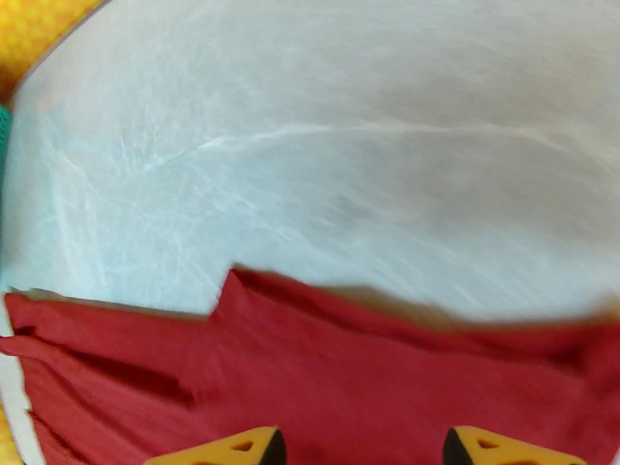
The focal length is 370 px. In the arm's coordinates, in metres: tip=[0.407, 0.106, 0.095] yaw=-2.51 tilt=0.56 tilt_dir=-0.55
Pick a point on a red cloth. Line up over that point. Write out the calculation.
Red cloth: at (365, 392)
Spot straight below the gripper: (400, 355)
Offset right in the picture ≈ -0.018 m
Offset up in the picture ≈ -0.021 m
Picture right, in the arm's axes = (cos(yaw), sin(yaw)) = (cos(-2.51), sin(-2.51)) = (-0.807, -0.590)
Picture up, in the arm's axes = (-sin(yaw), cos(yaw)) = (0.590, -0.807)
Move = offset right × picture right + offset up × picture up = -0.018 × (-0.807, -0.590) + (-0.021) × (0.590, -0.807) = (0.002, 0.028) m
Goal = tip + move = (0.407, 0.106) + (0.002, 0.028) = (0.409, 0.134) m
Length of the move = √(0.002² + 0.028²) = 0.028 m
Lined up before the move (within 0.02 m)? 0.028 ≥ 0.02, so no
